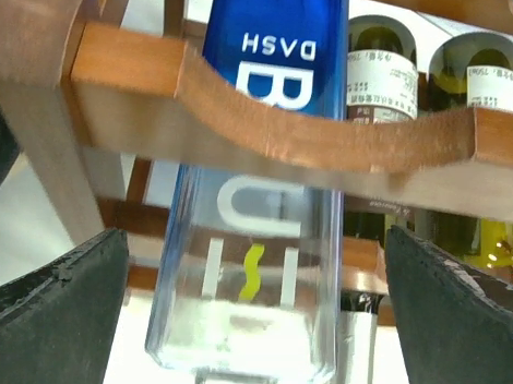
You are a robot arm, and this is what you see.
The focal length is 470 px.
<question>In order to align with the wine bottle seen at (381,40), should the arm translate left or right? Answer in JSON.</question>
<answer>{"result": "right"}</answer>
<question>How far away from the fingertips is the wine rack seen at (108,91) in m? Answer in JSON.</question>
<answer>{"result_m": 0.069}</answer>
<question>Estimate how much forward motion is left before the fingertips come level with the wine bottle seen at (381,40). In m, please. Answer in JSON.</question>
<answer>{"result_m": 0.224}</answer>
